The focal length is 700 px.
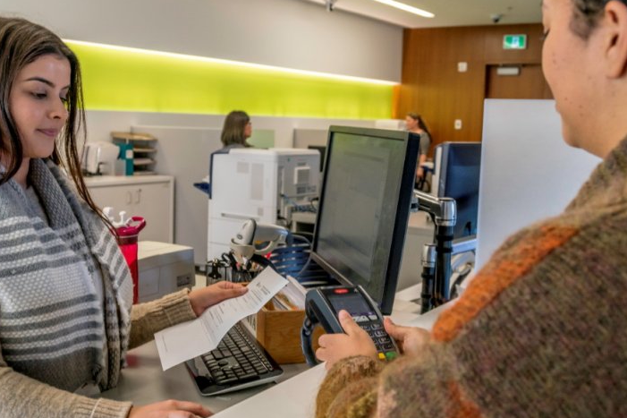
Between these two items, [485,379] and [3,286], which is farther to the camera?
[3,286]

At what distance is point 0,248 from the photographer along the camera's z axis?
4.09ft

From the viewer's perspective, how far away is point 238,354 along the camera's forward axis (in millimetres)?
1454

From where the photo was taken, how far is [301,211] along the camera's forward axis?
11.9ft

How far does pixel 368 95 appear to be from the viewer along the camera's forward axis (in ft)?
32.5

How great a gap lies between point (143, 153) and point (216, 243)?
214 centimetres

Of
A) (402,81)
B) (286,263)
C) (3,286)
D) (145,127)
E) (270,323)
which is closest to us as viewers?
(3,286)

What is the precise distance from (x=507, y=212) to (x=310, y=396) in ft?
2.63

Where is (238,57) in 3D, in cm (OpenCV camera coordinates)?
(-75, -151, 695)

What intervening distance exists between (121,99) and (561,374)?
6038 mm

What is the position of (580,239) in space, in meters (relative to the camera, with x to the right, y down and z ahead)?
(0.20, 0.02, 0.53)

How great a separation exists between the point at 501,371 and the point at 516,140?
4.28ft

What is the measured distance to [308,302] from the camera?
4.01 feet

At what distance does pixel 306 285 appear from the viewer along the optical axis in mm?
1773

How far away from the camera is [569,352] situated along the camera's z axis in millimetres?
519

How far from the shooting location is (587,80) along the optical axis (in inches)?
25.5

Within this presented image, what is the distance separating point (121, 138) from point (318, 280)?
4.28m

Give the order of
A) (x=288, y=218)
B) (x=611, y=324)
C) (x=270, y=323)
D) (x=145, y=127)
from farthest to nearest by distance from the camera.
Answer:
(x=145, y=127)
(x=288, y=218)
(x=270, y=323)
(x=611, y=324)

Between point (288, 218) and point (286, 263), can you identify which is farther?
point (288, 218)

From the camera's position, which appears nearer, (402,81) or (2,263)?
(2,263)

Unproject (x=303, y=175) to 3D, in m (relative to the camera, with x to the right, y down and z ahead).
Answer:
(-0.05, -0.18, 3.80)

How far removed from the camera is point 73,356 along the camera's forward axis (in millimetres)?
1355

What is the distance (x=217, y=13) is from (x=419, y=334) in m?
6.03
